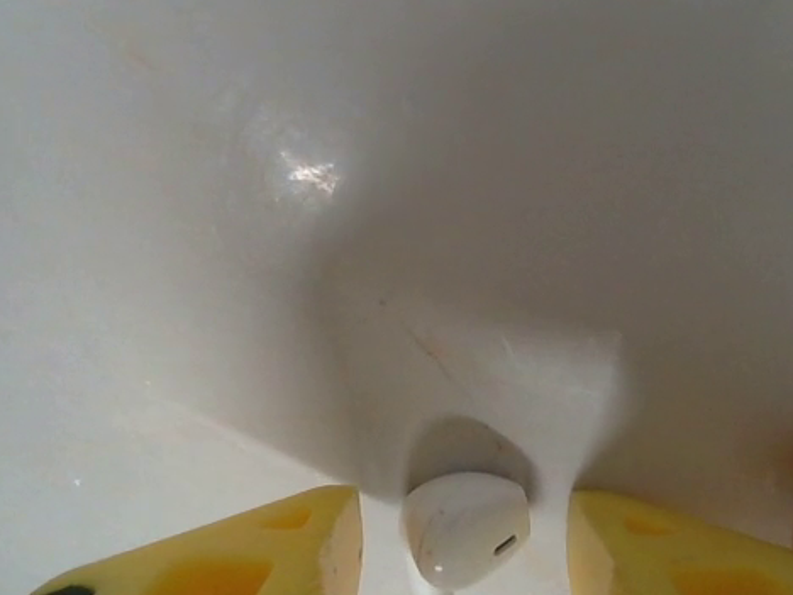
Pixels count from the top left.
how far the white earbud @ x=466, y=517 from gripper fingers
roughly 12 mm
